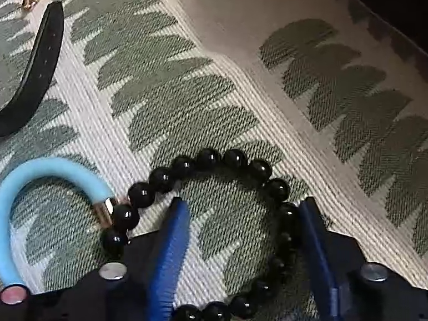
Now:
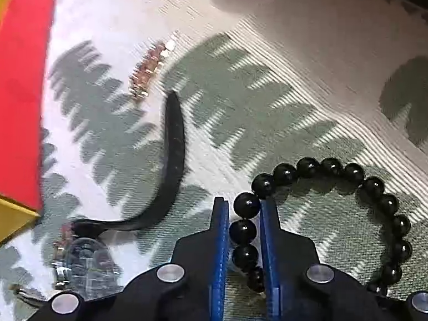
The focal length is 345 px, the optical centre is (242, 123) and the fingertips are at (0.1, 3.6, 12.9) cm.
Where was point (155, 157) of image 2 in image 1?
[25, 65]
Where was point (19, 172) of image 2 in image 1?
out of view
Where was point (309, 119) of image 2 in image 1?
[185, 53]
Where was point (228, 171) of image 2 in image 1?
[91, 89]
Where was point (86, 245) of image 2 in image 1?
out of view
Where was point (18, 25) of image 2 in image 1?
out of view
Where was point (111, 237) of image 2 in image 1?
out of view
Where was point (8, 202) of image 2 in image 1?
out of view
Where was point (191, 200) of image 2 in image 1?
[51, 113]
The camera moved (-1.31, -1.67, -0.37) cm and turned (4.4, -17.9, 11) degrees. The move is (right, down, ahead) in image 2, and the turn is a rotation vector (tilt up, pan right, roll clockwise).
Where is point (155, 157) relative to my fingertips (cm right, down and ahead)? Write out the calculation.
In image 1: (25, 65)
Lens distortion: significant, but it mostly cancels in the depth
Without the rotation = (25, 65) rotated by (-4.4, 17.9, -11) degrees = (151, 125)
Parallax in y = 125 - 157 = -32 px
Pixels from centre = 125 - 123 = 2 px
Depth = (focal length × move down - pixels from centre × move ahead) / parallax = (345 × (-1.67) - 2 × (-0.37)) / (-32) = (-576.15 - (-0.74)) / (-32) = -575.41 / (-32) = 18.0 cm
Right of the camera ≈ -4.7 cm
Down from the camera ≈ 1.8 cm
From the fingertips = (right, down, depth) - fingertips = (-4.7, 1.8, 18.0) - (0.1, 3.6, 12.9) = (-4.8, -1.8, 5.1) cm
Would closing now pinch that exact spot? no
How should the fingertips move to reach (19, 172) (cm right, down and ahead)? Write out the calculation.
In image 1: out of view, so can't triangulate
Depth by eye ≈ 17.1 cm
Right of the camera ≈ -13.1 cm
Down from the camera ≈ 2.9 cm
From the fingertips = (right, down, depth) - fingertips = (-13.1, 2.9, 17.1) - (0.1, 3.6, 12.9) = (-13.2, -0.7, 4.2) cm
Would closing now pinch that exact spot? no
